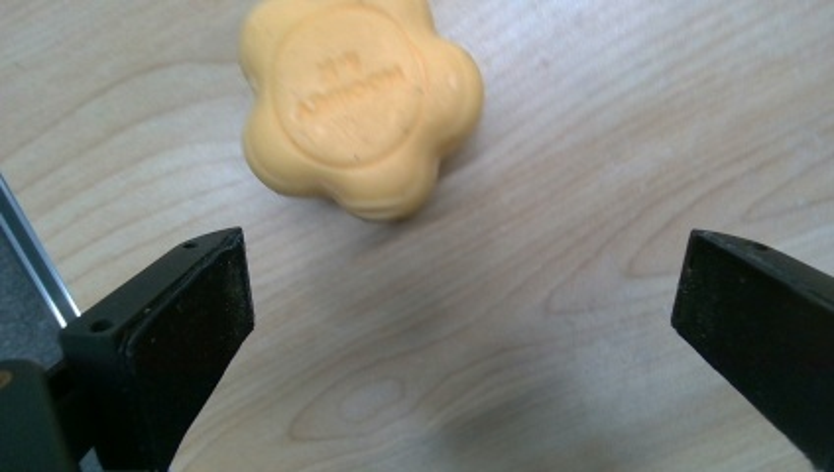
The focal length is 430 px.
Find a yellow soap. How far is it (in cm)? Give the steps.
Position in the image: (368, 87)
Opposite edges: (252, 110), (478, 110)
Apparent size = 478 - 252 = 226 px
True size ~ 5.7 cm
Distance from the camera = focal length * true size / apparent size = 430 * 5.7 / 226 = 10.8 cm
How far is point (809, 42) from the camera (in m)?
0.126
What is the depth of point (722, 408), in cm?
13.9
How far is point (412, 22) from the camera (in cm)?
10.4
